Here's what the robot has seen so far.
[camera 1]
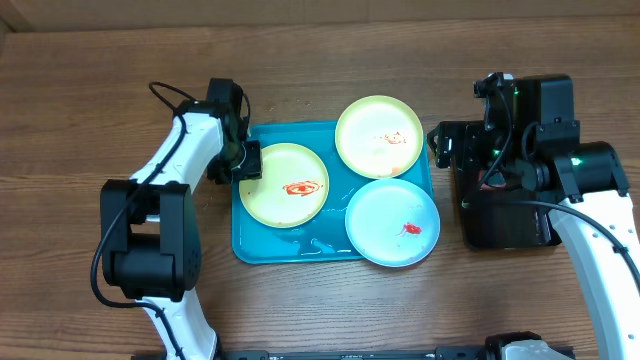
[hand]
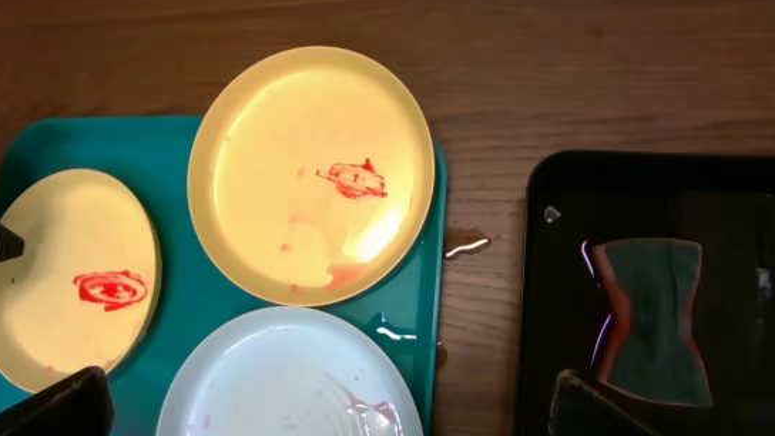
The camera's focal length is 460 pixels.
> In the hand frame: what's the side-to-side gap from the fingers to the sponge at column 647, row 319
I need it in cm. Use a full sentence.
The left-right offset of the sponge at column 647, row 319 with respect to the end effector is 19.0 centimetres right.
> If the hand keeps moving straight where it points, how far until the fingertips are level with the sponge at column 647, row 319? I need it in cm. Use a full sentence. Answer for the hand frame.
Projected onto the approach axis, the distance from the fingertips to the sponge at column 647, row 319 comes to 15.6 centimetres.
